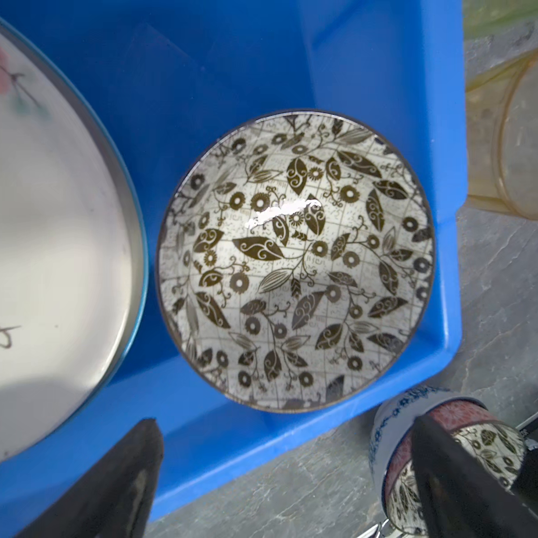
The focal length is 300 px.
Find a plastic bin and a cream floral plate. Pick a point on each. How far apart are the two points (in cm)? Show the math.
Plastic bin: at (177, 68), depth ≈ 17.1 cm
Cream floral plate: at (297, 236), depth ≈ 17.0 cm
Offset across the image ≈ 11.2 cm
Depth offset = 17.1 - 17.0 = 0.1 cm
Total distance = √(offset across the image² + depth offset²) = √(11.2² + 0.1²) = 11.2 cm
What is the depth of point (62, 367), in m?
0.149
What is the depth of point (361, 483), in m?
0.309
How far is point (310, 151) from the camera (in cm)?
13.6
